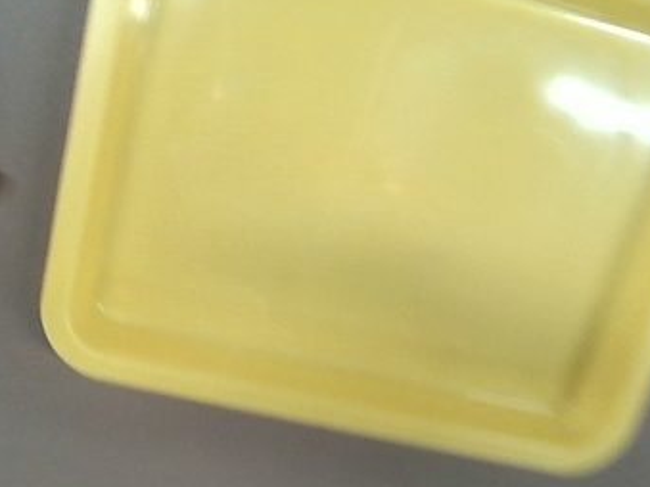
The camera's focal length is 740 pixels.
From where the picture was taken, the spot at pixel column 102, row 162 is about 14.3in away.
In this image, the depth of the spot at pixel column 127, row 353 is roughly 15.2in.
The distance between the camera and the spot at pixel column 25, row 231 comes out to 15.2in.
The straight-line distance between the spot at pixel column 501, row 169 and the spot at pixel column 52, row 163 is 9.3in.
The spot at pixel column 52, row 163 has a depth from the camera of 15.0in.
The camera sees the spot at pixel column 501, row 169 at a depth of 16.1in.
